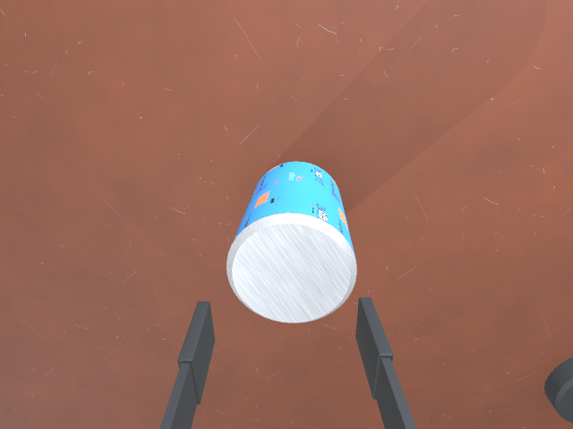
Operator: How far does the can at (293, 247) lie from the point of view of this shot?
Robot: It's roughly 17.9 cm from the lens.
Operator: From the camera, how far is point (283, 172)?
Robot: 24.5 cm.
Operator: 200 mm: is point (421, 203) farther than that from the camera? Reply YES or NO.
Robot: YES
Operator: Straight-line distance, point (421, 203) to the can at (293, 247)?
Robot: Approximately 15.2 cm.
